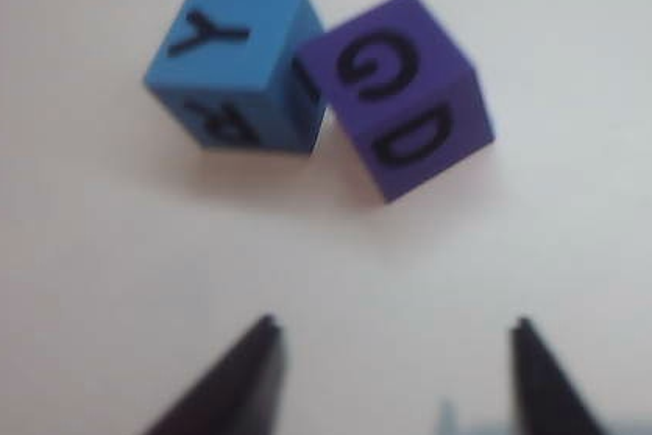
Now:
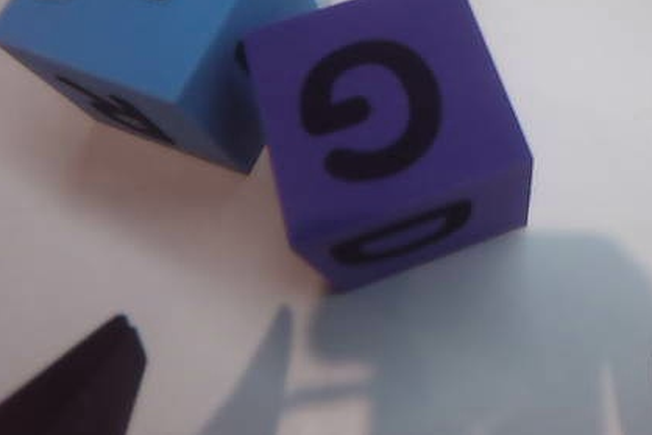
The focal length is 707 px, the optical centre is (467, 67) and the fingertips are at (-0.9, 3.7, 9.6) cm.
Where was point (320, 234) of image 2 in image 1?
[364, 135]
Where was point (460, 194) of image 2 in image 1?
[440, 97]
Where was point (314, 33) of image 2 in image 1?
[337, 37]
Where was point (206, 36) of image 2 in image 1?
[274, 53]
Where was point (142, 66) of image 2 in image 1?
[240, 75]
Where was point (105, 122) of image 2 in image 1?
[210, 146]
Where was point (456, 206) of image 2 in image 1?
[440, 110]
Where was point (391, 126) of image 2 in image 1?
[391, 70]
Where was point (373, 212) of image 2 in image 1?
[391, 113]
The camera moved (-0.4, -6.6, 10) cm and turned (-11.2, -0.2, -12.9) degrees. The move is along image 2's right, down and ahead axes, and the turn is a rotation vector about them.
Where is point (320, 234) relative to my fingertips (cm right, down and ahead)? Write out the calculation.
Match in image 1: (364, 135)
Lens distortion: small
With the camera's turn undone = (364, 135) rotated by (11.2, 0.2, 12.9) degrees = (369, -27)
Parallax in y = -27 - 234 = -261 px
Pixels from centre = -27 - 67 = -94 px
Depth = (focal length * move down - pixels from centre * move ahead) / parallax = (707 * (-6.6) - (-94) * 10) / (-261) = (-4666.2 - (-940)) / (-261) = -3726.2 / (-261) = 14.3 cm
Right of the camera = (x - centre x) * depth / focal length = (320 - 467) * 14.3 / 707 = -3.0 cm
Down from the camera = (y - centre y) * depth / focal length = (234 - 67) * 14.3 / 707 = 3.4 cm
From the fingertips = (right, down, depth) - fingertips = (-3.0, 3.4, 14.3) - (-0.9, 3.7, 9.6) = (-2.1, -0.3, 4.7) cm
Between the fingers? no
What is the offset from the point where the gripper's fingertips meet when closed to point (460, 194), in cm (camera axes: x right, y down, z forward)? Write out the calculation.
Match in image 1: (440, 97)
Lens distortion: small
With the camera's turn undone = (440, 97) rotated by (11.2, 0.2, 12.9) degrees = (452, -48)
Parallax in y = -48 - 194 = -242 px
Pixels from centre = -48 - 67 = -115 px
Depth = (focal length * move down - pixels from centre * move ahead) / parallax = (707 * (-6.6) - (-115) * 10) / (-242) = (-4666.2 - (-1150)) / (-242) = -3516.2 / (-242) = 14.5 cm
Right of the camera = (x - centre x) * depth / focal length = (460 - 467) * 14.5 / 707 = -0.1 cm
Down from the camera = (y - centre y) * depth / focal length = (194 - 67) * 14.5 / 707 = 2.6 cm
From the fingertips = (right, down, depth) - fingertips = (-0.1, 2.6, 14.5) - (-0.9, 3.7, 9.6) = (0.8, -1.1, 4.9) cm
Between the fingers? no
